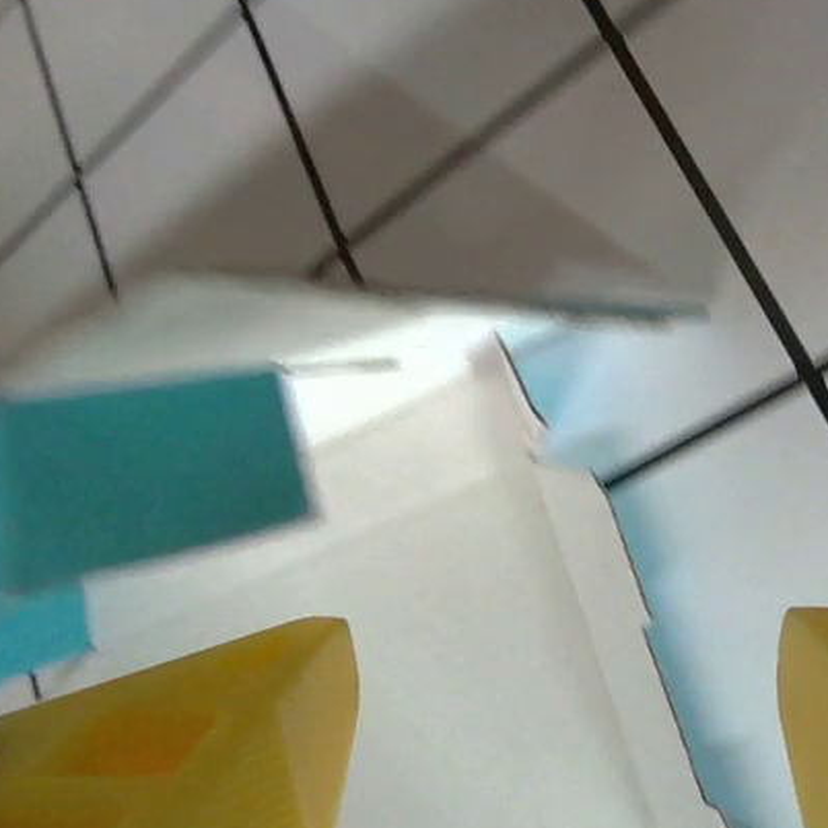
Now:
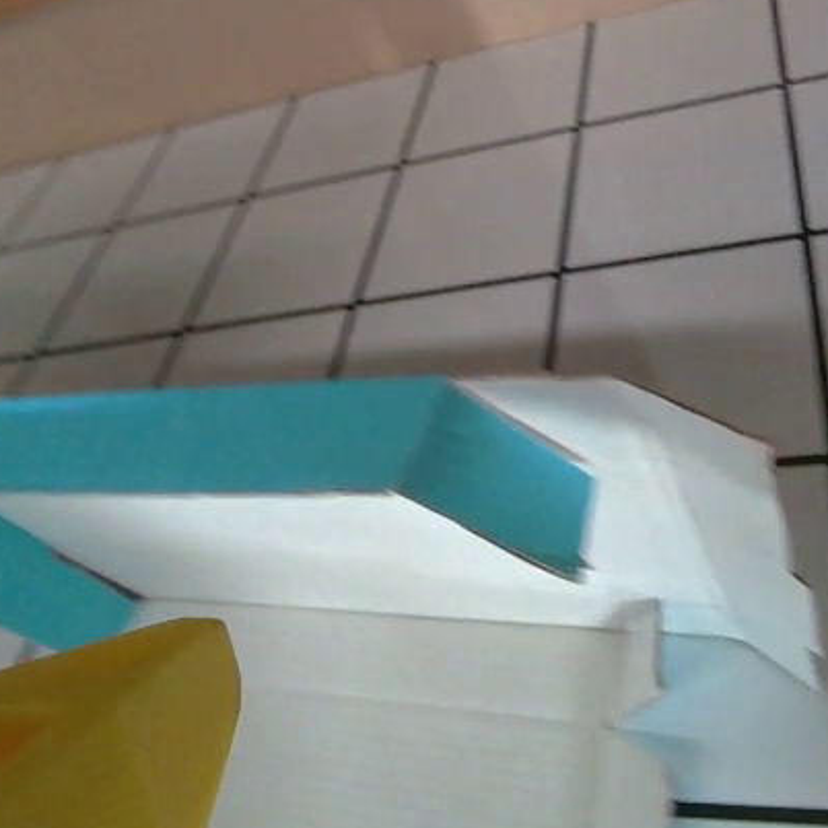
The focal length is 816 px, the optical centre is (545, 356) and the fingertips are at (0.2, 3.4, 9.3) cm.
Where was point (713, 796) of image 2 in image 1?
[637, 455]
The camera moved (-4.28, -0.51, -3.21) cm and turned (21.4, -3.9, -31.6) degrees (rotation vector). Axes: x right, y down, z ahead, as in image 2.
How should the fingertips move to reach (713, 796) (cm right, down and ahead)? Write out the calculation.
Same point in image 1: (637, 455)
Lens distortion: small
Without the rotation = (637, 455) rotated by (-21.4, 3.9, 31.6) degrees = (542, 839)
Parallax in x = 542 - 713 = -171 px
Pixels from centre = 542 - 545 = -3 px
Depth = (focal length * move right - pixels from centre * move ahead) / parallax = (816 * (-4.28) - (-3) * (-3.21)) / (-171) = (-3492.48 - 9.63) / (-171) = -3502.11 / (-171) = 20.5 cm
Right of the camera = (x - centre x) * depth / focal length = (713 - 545) * 20.5 / 816 = 4.2 cm
Down from the camera = (y - centre y) * depth / focal length = (796 - 356) * 20.5 / 816 = 11.1 cm
From the fingertips = (right, down, depth) - fingertips = (4.2, 11.1, 20.5) - (0.2, 3.4, 9.3) = (4.0, 7.7, 11.2) cm
Between the fingers? no
